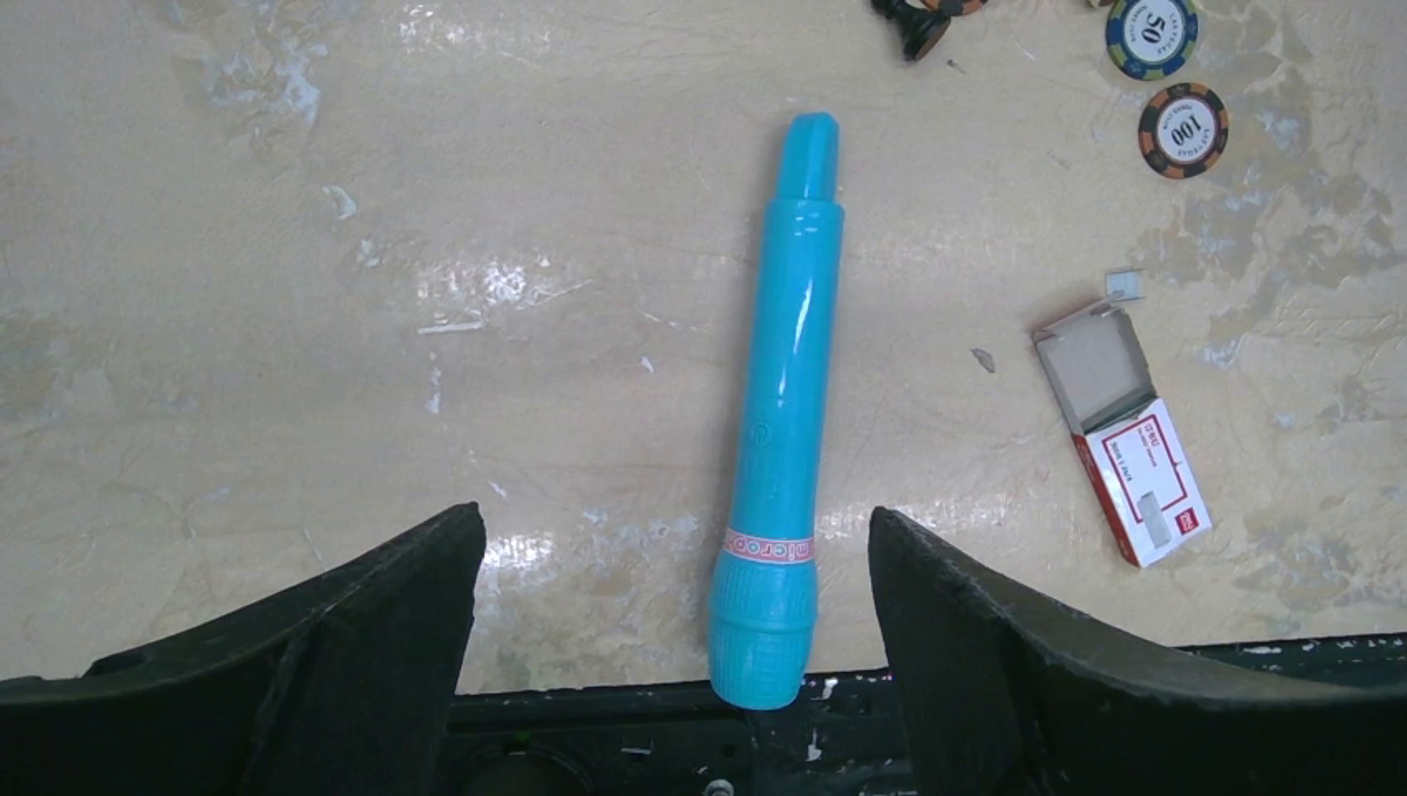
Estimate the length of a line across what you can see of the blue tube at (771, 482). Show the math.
True size ≈ 23.2 cm
Opposite edges: (756, 709), (796, 118)
Size in the image = √((796 − 756)² + (709 − 118)²) = 592 px
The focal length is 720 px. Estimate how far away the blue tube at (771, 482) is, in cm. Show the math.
Distance = focal length × true size / size in the image = 720 × 23.2 / 592 = 28.2 cm
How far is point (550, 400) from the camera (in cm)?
29.9
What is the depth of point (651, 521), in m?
0.309
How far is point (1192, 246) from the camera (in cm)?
31.6
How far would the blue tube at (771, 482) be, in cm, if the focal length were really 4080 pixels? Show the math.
Distance = focal length × true size / size in the image = 4080 × 23.2 / 592 = 159.9 cm
